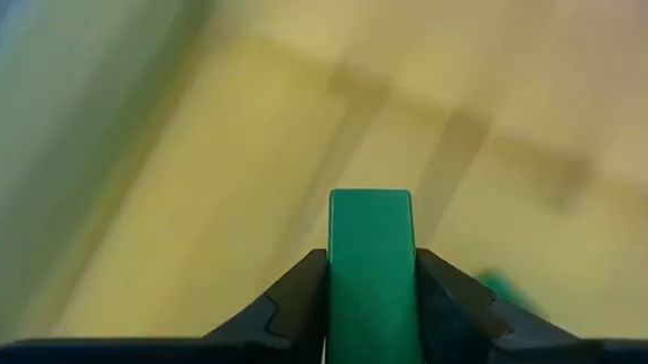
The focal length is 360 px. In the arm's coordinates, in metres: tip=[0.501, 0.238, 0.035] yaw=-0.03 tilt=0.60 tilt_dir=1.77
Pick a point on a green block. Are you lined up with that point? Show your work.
Green block: pixel (369, 285)
Going straight down, the gripper lands at: (371, 268)
Gap right in the image ≈ 0.001 m
Gap up in the image ≈ -0.005 m
Image right, in the arm's axes = (cos(yaw), sin(yaw)) = (cos(-0.03), sin(-0.03)) = (1.000, -0.030)
Image up, in the arm's axes = (-sin(yaw), cos(yaw)) = (0.030, 1.000)
Move = gap right × image right + gap up × image up = 0.001 × (1.000, -0.030) + (-0.005) × (0.030, 1.000) = (0.001, -0.005) m
Goal = tip + move = (0.501, 0.238) + (0.001, -0.005) = (0.502, 0.233) m
Length of the move = √(0.001² + (-0.005)²) = 0.005 m
Lined up (within 0.02 m)? 0.005 < 0.02, so yes
